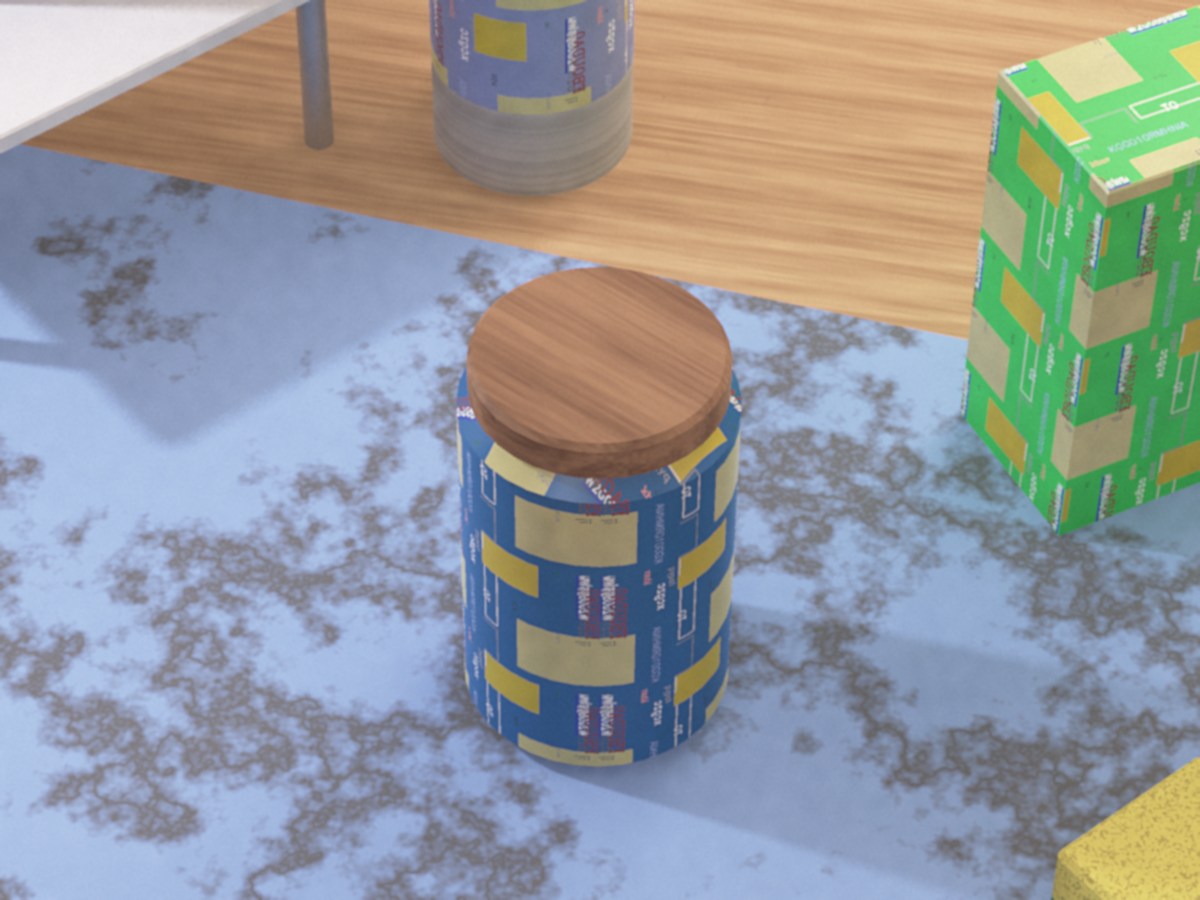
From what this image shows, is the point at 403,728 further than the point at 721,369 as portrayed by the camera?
Yes

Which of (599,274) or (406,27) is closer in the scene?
(599,274)

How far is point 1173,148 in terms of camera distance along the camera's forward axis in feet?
3.69

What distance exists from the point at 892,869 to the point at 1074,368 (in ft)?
0.58

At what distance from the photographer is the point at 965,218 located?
133.6cm

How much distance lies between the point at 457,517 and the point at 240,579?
0.256 feet

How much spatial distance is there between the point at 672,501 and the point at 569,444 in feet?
0.13

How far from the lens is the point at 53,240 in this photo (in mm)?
1324

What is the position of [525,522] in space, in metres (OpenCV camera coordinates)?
(-0.022, 0.022, 1.071)

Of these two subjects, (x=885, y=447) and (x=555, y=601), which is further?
(x=885, y=447)

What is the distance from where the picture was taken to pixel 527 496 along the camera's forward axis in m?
1.06

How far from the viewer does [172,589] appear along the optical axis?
47.39 inches

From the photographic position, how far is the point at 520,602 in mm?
1098

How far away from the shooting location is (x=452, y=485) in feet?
4.06

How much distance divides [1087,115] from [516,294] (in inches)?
7.68

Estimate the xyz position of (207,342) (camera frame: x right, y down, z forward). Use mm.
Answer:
(-141, -39, 1287)

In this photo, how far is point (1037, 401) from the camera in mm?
1204
